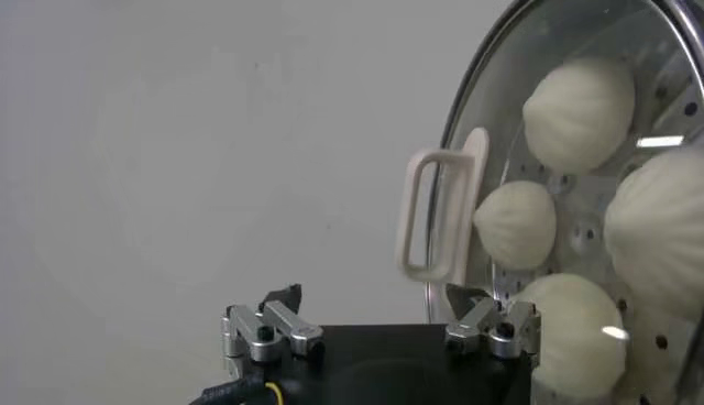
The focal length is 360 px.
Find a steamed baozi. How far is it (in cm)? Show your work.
Location: (578, 109)
Edge pixels: (578, 59), (578, 173)
Size in the image = 173 - 59 = 114 px
Real size ≈ 7.0 cm
Depth = focal length * real size / size in the image = 360 * 7.0 / 114 = 22.1 cm
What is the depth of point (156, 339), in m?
0.553
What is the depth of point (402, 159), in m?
0.554
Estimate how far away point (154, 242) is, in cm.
53.7
